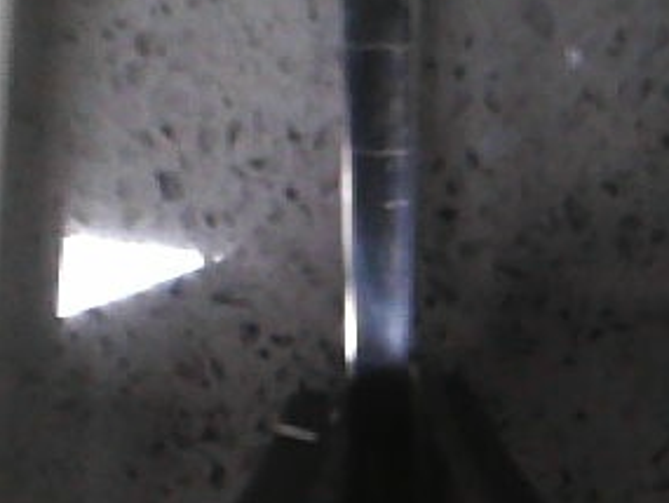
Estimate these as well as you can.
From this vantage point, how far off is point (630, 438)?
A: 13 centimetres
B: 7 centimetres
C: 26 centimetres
A
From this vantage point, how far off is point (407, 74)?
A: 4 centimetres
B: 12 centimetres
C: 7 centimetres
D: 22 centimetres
B
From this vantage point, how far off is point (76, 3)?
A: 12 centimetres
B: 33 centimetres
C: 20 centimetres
A
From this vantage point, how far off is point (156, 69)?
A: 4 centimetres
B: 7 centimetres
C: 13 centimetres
C
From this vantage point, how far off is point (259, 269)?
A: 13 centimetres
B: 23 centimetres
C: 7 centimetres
A
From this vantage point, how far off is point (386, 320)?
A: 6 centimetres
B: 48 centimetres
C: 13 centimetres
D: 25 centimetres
C
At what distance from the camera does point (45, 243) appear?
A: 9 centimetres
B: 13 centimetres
B
